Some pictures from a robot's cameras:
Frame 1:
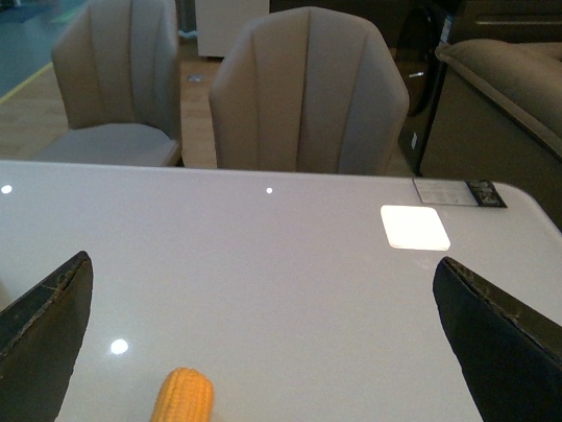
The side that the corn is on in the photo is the left.
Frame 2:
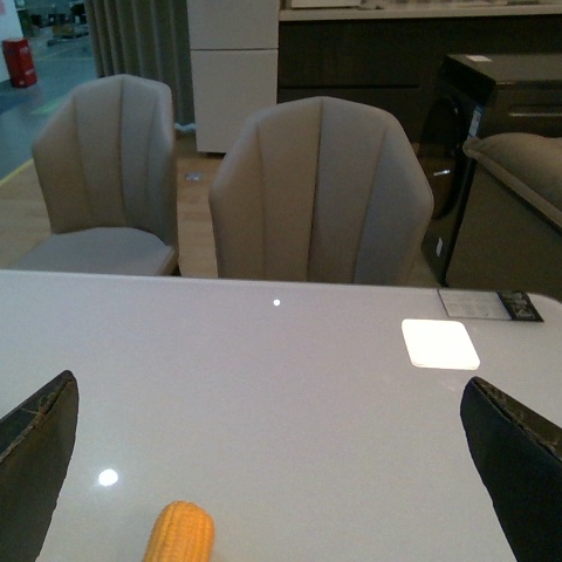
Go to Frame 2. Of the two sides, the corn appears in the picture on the left.
